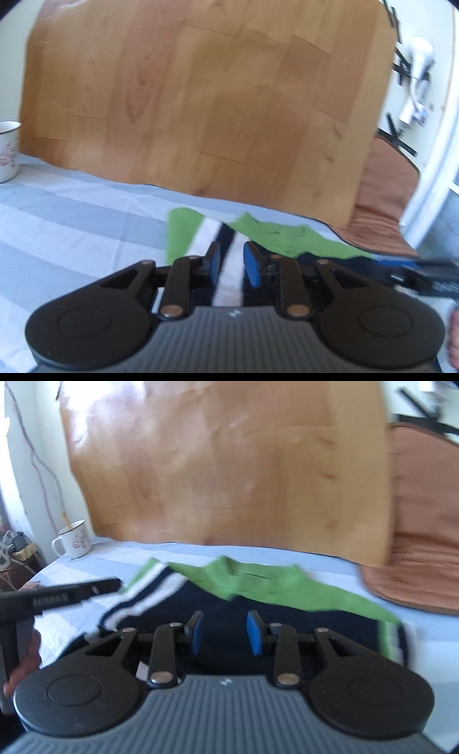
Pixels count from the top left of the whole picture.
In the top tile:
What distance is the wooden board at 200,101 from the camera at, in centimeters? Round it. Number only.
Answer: 32
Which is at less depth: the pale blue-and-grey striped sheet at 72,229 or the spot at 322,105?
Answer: pale blue-and-grey striped sheet at 72,229
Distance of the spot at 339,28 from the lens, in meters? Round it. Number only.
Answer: 0.28
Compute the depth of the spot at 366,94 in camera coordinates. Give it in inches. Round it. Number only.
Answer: 14
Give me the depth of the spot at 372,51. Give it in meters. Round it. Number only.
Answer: 0.30
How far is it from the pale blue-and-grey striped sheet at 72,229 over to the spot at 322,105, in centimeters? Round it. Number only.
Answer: 43
